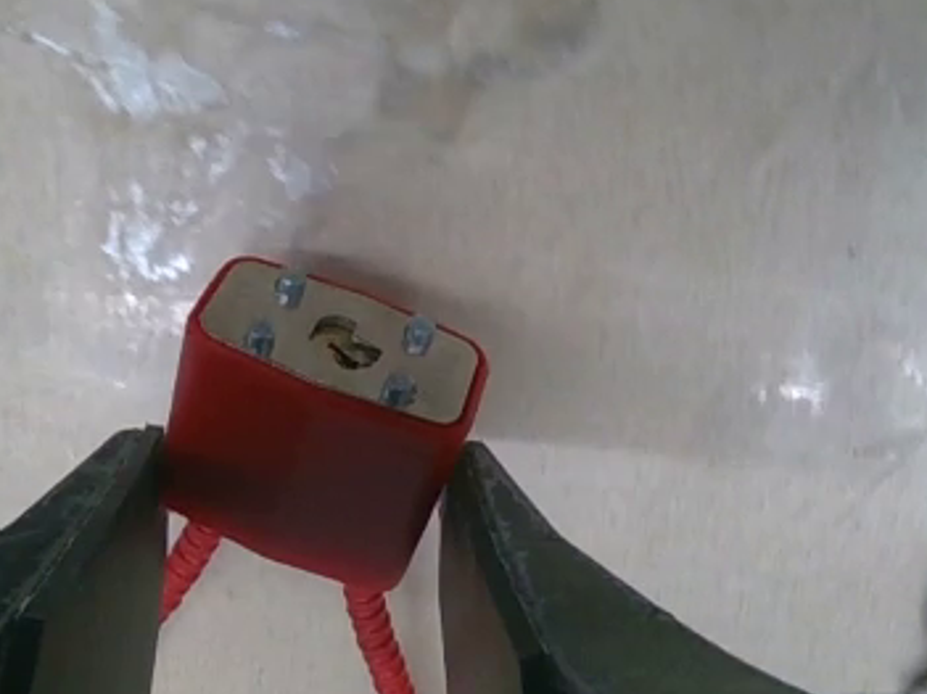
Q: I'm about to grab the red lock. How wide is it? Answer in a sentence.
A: The red lock is approximately 3.3 cm in width.
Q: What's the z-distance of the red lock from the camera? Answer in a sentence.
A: The red lock appears at a camera distance of 12.9 cm.
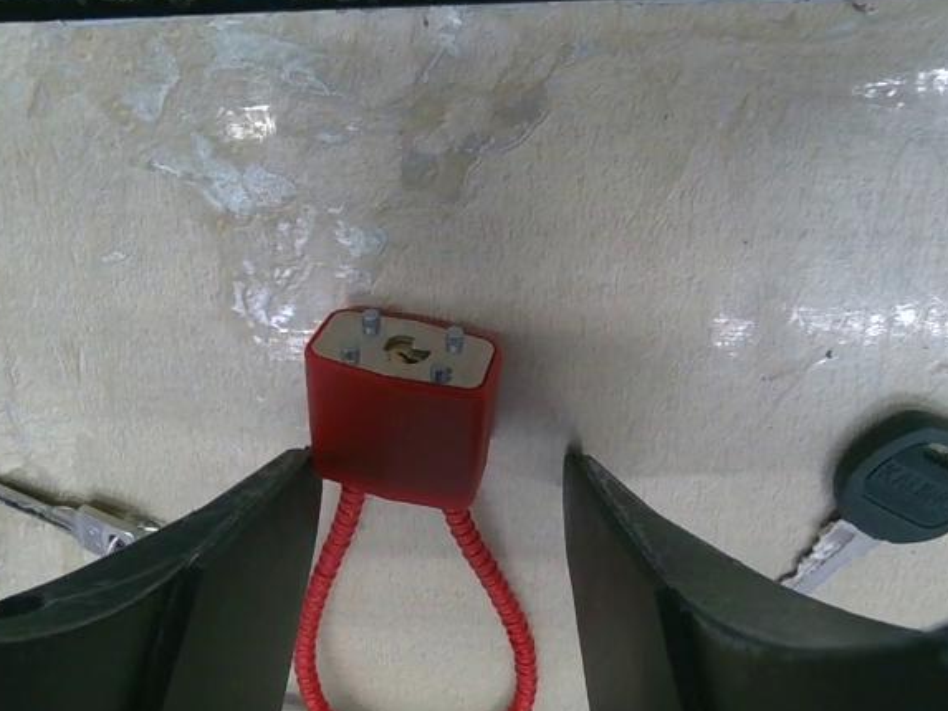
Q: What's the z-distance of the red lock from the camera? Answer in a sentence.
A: The red lock appears at a camera distance of 12.7 cm.
